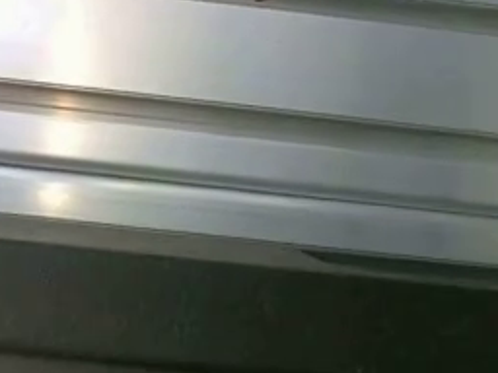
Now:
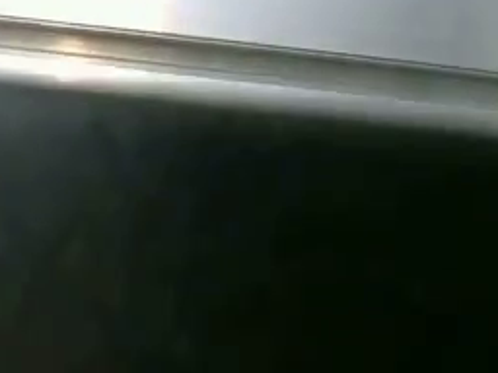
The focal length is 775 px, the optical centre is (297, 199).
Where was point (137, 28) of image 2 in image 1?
[190, 98]
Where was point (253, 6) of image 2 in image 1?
[286, 80]
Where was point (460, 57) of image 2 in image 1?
[457, 120]
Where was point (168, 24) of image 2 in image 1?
[215, 93]
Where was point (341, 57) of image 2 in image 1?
[359, 121]
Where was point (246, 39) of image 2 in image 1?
[280, 107]
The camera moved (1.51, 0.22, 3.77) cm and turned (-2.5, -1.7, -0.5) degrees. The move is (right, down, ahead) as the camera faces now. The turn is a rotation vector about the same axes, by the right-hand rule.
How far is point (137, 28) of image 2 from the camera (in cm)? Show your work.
Same point in image 1: (190, 98)
Lens distortion: small
With the camera's turn undone = (190, 98) rotated by (2.5, 1.7, 0.5) degrees = (214, 63)
Parallax in x = 214 − 137 = 77 px
Pixels from centre = 214 − 297 = -83 px
Depth = (focal length × move right − pixels from centre × move ahead) ÷ parallax = (775 × 1.51 − (-83) × 3.77) ÷ 77 = (1170.25 − (-312.91)) ÷ 77 = 1483.16 ÷ 77 = 19.3 cm
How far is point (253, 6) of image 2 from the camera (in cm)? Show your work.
Same point in image 1: (286, 80)
Lens distortion: small
With the camera's turn undone = (286, 80) rotated by (2.5, 1.7, 0.5) degrees = (310, 45)
Parallax in x = 310 − 253 = 57 px
Pixels from centre = 310 − 297 = 13 px
Depth = (focal length × move right − pixels from centre × move ahead) ÷ parallax = (775 × 1.51 − 13 × 3.77) ÷ 57 = (1170.25 − 49.01) ÷ 57 = 1121.24 ÷ 57 = 19.7 cm
